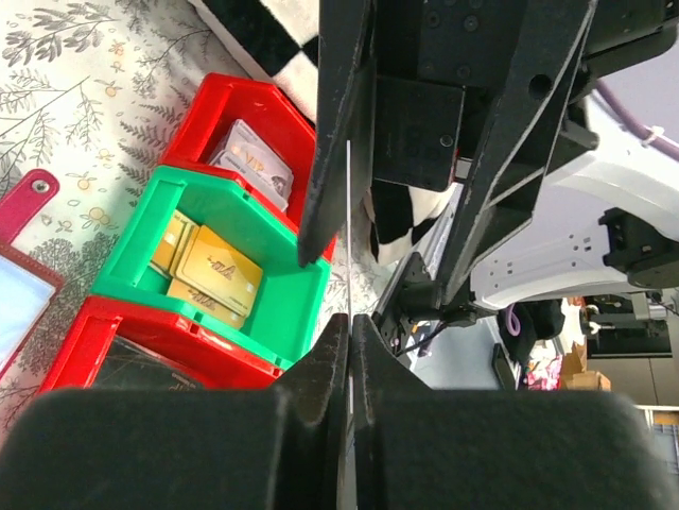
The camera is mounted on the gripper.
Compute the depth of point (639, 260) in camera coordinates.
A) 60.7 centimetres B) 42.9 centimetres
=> B
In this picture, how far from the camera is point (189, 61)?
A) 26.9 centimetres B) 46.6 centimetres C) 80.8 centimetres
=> B
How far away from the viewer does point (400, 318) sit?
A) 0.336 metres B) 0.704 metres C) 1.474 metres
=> B
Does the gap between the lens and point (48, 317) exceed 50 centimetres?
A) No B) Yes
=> A
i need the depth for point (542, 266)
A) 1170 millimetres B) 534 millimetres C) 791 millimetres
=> B
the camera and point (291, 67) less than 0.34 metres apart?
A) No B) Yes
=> A
